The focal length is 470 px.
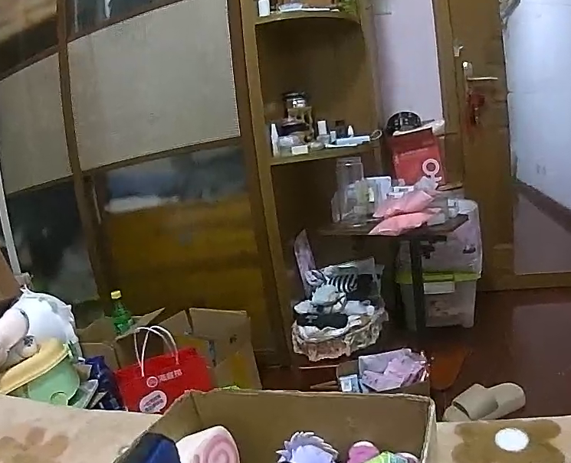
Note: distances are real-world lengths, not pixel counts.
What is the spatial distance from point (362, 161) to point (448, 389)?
29.09 inches

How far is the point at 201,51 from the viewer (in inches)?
54.77

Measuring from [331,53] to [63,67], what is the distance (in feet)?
3.163

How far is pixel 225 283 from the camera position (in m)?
1.621

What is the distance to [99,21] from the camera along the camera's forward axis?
1483mm

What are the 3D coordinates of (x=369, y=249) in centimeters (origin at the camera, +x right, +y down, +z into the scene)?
(29.6, 6.1, 165.3)

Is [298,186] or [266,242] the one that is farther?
[298,186]

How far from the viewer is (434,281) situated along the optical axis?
154.3cm

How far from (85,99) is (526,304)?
1.892 metres

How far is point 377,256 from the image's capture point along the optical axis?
1664mm

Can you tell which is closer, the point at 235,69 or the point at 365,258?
the point at 235,69

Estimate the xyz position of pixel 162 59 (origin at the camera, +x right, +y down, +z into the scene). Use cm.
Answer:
(-41.3, -55.8, 142.9)

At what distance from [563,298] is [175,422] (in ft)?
6.088

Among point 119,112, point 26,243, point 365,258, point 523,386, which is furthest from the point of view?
point 26,243

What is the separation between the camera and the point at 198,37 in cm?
138.5

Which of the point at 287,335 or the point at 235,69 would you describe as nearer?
the point at 235,69

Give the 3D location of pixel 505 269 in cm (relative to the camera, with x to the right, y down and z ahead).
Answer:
(93.7, 15.0, 187.0)

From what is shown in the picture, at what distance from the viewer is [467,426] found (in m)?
0.450

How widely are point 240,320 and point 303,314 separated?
194 millimetres

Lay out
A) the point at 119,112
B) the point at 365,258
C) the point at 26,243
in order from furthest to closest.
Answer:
1. the point at 26,243
2. the point at 365,258
3. the point at 119,112

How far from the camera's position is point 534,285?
1.869m

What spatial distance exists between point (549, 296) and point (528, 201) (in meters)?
0.427

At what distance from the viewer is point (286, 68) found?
1.554 m
